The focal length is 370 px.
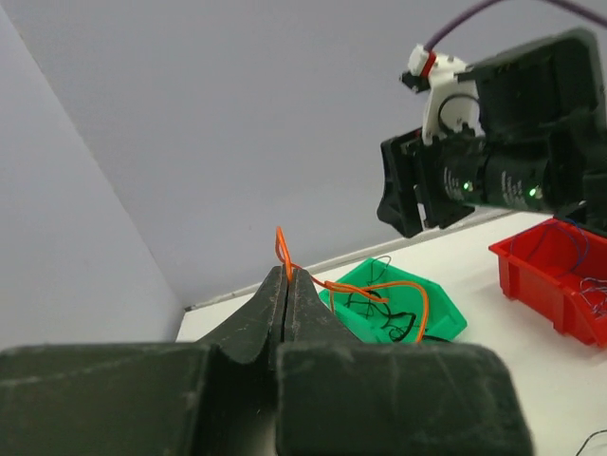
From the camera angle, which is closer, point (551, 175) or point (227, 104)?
point (551, 175)

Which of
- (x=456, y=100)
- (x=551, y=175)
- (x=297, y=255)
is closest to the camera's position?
(x=551, y=175)

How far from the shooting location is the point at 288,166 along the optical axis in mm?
713

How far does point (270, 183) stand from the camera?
0.728m

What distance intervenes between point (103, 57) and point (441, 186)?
572 mm

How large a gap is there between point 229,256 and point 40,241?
0.366 meters

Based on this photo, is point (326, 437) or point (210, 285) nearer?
point (326, 437)

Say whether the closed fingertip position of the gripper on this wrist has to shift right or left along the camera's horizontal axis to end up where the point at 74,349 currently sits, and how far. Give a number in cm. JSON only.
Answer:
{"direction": "left", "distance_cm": 1.6}

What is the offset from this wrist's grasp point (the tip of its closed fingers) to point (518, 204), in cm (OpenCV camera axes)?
(16.1, -3.7, 12.0)

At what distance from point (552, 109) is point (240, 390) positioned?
26.5cm

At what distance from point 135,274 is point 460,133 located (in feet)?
1.991

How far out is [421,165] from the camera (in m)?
0.331

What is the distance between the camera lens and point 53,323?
0.468 meters

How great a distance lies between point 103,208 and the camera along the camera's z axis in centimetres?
65.3

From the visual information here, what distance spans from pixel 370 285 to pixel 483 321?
176 mm

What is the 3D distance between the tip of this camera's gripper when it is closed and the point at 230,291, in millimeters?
719

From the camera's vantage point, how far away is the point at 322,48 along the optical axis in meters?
0.618

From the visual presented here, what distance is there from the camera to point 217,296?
33.17 inches

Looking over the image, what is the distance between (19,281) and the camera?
0.437 metres

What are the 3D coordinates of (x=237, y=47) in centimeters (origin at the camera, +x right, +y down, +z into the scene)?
(-11.3, -30.5, 60.4)

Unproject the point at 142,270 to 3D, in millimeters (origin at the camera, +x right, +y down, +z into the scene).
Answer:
(-320, 72, 722)

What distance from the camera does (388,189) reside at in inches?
14.92

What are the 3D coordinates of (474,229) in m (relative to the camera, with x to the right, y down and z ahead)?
(0.337, -0.008, 0.740)

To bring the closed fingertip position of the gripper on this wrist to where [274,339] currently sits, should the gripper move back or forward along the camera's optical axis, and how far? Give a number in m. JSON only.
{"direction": "back", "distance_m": 0.071}

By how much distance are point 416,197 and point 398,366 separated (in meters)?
0.340

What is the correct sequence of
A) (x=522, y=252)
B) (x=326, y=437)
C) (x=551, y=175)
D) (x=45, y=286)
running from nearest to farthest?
(x=326, y=437) → (x=551, y=175) → (x=45, y=286) → (x=522, y=252)

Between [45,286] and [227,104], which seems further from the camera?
[227,104]
